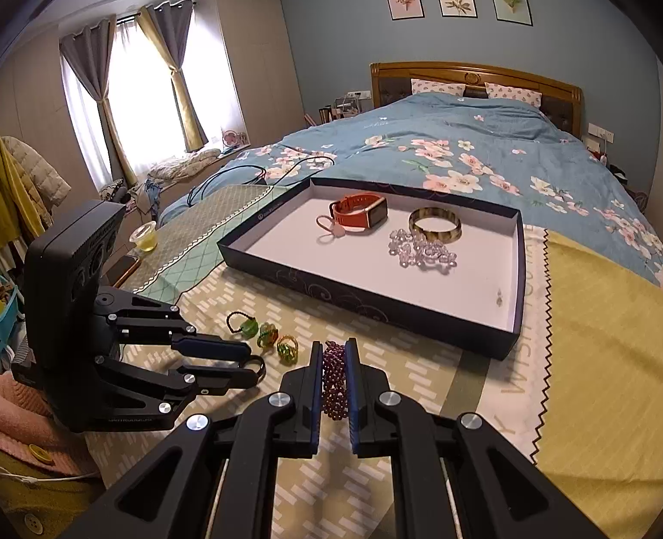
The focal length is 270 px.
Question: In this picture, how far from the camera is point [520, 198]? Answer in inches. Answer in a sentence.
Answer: Point [520, 198] appears at a camera distance of 19.0 in.

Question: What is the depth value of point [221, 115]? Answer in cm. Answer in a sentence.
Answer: Seen from the camera, point [221, 115] lies at a depth of 223.7 cm.

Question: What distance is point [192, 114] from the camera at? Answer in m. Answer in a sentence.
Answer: From the lens, point [192, 114] is about 1.967 m away.

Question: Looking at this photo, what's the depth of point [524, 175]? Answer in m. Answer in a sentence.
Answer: From where the picture was taken, point [524, 175] is about 0.621 m away.

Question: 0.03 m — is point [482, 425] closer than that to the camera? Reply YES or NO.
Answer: NO

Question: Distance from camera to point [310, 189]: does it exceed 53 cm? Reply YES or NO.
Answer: NO

